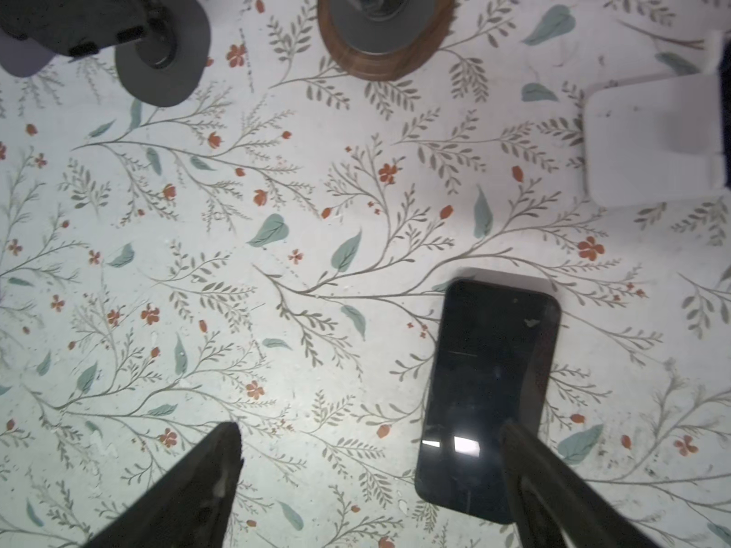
Input: What's the sideways correction so the jaws line up with the flat phone at (489, 394) (cm)?
Output: right by 7.8cm
Input: From the fingertips, how far forward (along the gripper axis) is the flat phone at (489, 394) (cm)?
Output: 8.0cm
